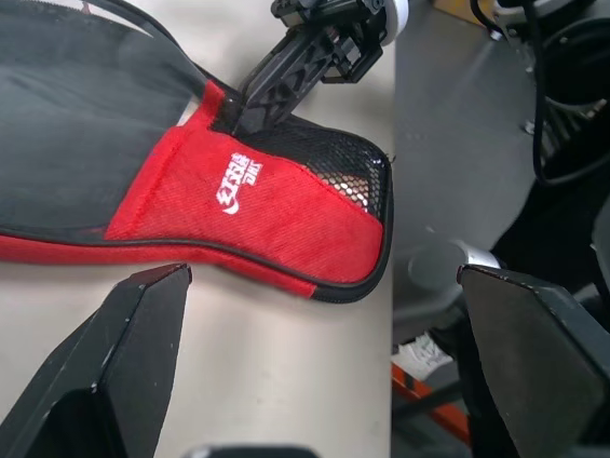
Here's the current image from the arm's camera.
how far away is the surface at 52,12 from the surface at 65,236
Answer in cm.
15
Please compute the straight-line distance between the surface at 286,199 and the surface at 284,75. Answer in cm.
8
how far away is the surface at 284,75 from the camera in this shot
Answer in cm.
23
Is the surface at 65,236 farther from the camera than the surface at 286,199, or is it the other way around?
surface at 286,199
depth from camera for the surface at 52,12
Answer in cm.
23
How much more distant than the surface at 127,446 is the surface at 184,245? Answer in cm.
11
